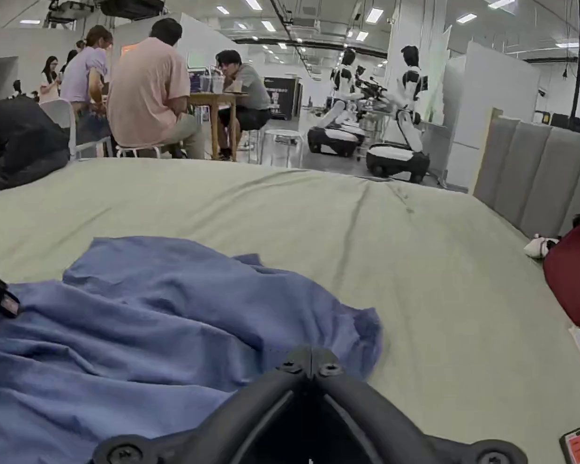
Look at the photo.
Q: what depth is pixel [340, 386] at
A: 3.0 in
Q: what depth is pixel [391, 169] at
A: 104.8 in
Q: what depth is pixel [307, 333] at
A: 10.0 in
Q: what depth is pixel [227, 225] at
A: 20.3 in
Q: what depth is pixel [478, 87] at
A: 82.9 in
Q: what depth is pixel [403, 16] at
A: 158.2 in
